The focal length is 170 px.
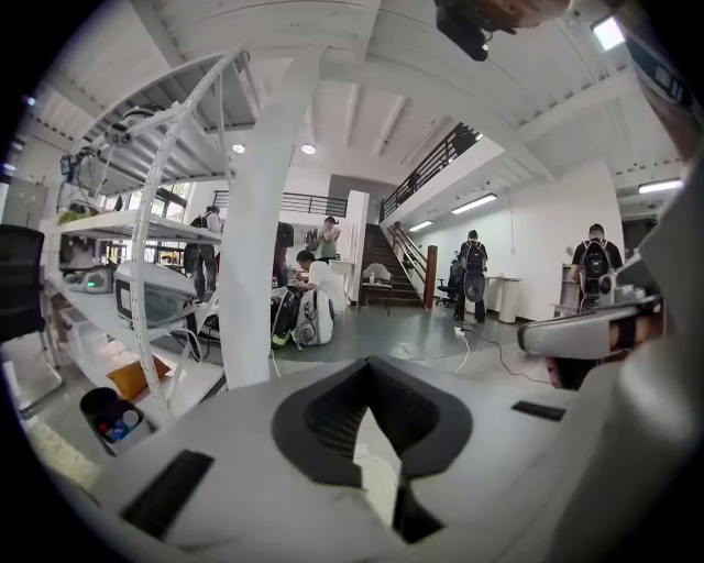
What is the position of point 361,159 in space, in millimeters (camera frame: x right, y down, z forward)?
(-21, -4502, 5574)

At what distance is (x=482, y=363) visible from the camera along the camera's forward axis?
1192 millimetres

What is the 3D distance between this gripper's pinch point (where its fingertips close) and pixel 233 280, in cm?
82.9

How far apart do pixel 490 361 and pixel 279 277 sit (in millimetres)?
2518

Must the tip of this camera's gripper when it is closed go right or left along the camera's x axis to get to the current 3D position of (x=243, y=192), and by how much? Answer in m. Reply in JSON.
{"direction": "left", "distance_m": 0.581}

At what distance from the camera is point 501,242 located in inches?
100.24

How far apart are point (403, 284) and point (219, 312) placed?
10.464 feet

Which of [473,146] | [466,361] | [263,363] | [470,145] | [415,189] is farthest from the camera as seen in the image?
[415,189]

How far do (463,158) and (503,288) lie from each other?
222.7cm

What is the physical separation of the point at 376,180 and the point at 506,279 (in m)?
5.58

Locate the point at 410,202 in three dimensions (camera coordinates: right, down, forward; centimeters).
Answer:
(121.7, -185.5, 383.4)

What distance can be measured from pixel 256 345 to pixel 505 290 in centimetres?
323.4

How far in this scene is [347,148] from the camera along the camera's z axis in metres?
5.37

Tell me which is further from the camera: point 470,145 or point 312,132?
point 312,132

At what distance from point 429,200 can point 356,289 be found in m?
2.49

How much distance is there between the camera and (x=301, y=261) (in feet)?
5.42

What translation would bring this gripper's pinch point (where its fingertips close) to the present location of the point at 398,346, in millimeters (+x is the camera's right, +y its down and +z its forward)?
(288, 507, 1145)

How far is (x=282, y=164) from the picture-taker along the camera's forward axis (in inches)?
30.76

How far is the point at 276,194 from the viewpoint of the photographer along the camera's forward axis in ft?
2.65

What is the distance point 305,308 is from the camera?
110.8 centimetres

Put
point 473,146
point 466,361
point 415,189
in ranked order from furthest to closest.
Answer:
point 415,189 > point 473,146 > point 466,361

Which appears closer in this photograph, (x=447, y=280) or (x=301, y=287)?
(x=301, y=287)

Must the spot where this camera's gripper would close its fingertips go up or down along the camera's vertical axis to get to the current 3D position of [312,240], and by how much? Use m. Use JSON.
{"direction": "up", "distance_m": 0.685}

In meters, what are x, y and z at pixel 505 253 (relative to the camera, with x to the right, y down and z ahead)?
(2.624, -0.436, 2.460)

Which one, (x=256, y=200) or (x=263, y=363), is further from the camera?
(x=263, y=363)

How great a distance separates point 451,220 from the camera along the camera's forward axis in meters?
3.89

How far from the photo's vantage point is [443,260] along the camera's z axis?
165.06 inches
